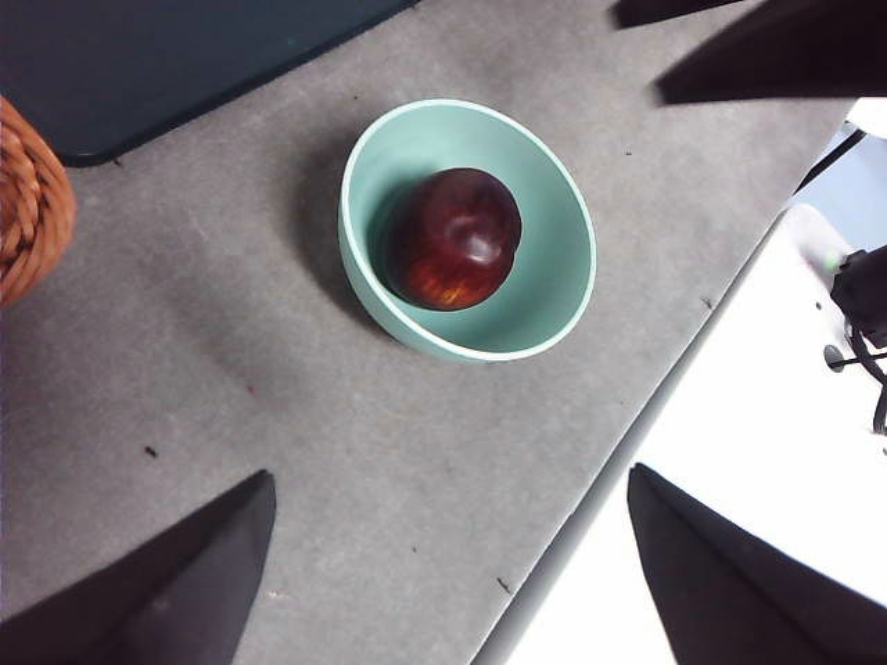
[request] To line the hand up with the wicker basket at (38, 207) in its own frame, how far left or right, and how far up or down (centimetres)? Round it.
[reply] You'd move 13 centimetres to the left and 4 centimetres up.
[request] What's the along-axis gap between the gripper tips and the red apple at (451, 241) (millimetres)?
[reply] Looks like 157 millimetres.
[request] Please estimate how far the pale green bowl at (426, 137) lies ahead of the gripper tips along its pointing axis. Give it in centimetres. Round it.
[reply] Around 21 centimetres to go.
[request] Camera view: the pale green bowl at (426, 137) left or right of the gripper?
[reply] Left, no doubt.
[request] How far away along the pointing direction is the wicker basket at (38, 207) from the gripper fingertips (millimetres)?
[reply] Estimated 86 millimetres.
